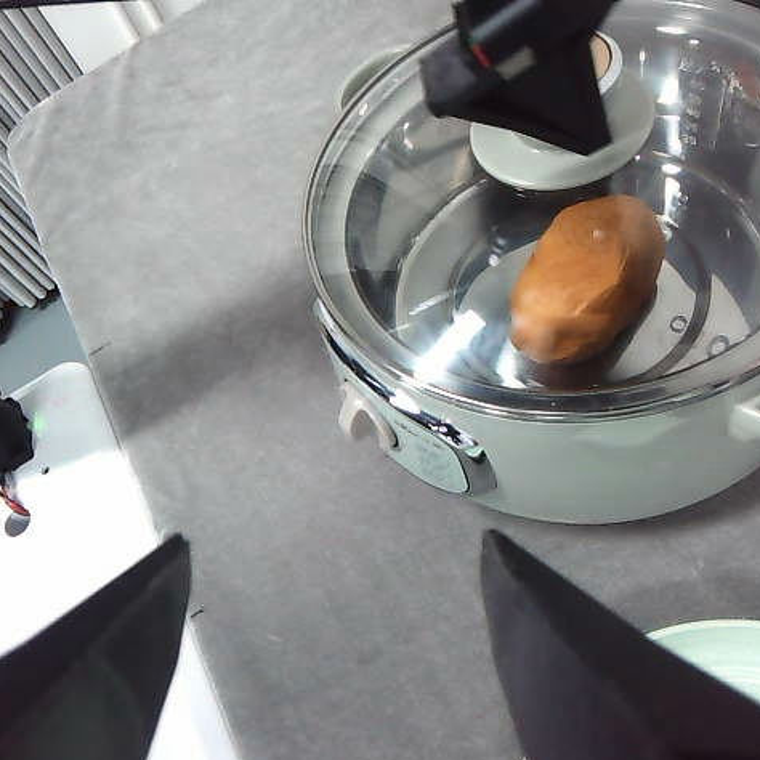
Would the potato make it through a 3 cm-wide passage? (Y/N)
N
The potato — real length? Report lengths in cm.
about 9.0 cm
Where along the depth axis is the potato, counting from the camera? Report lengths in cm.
about 32.7 cm
